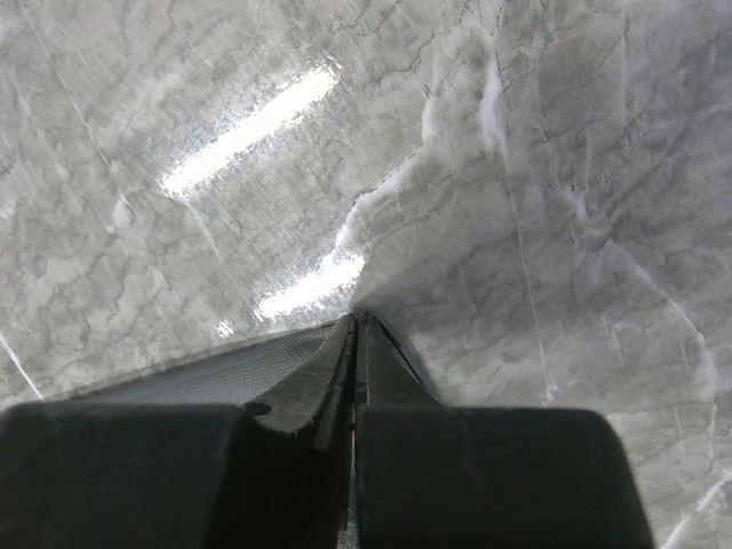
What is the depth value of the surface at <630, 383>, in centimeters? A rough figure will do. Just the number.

14

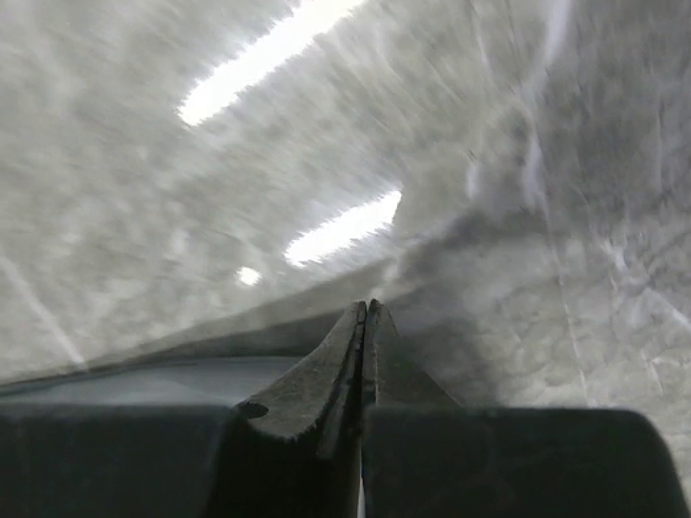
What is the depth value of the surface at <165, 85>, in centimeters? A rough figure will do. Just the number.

15

